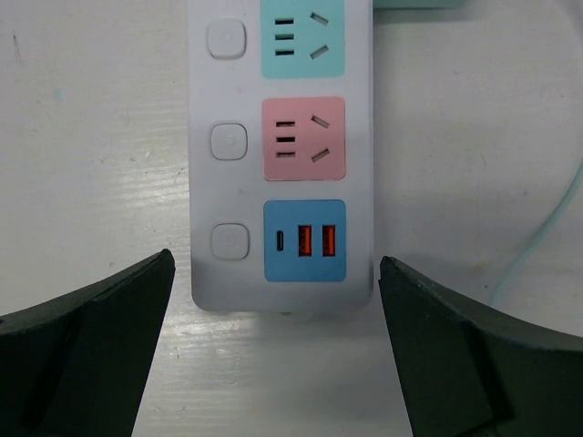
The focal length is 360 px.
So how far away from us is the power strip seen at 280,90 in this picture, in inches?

5.7 inches

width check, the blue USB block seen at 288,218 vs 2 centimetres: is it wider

yes

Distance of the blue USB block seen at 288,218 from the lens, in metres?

0.148 metres

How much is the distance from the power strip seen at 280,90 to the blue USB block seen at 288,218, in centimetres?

5.3 centimetres

